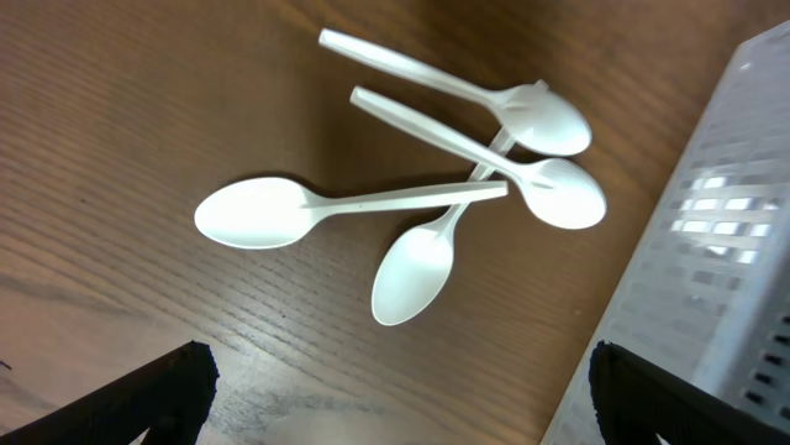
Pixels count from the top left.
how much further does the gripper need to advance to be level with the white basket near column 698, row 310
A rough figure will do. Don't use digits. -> Eight centimetres.
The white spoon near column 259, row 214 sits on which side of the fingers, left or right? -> Left.
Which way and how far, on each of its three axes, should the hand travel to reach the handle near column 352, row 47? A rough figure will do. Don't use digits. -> Left by two centimetres, up by six centimetres and forward by seventeen centimetres.
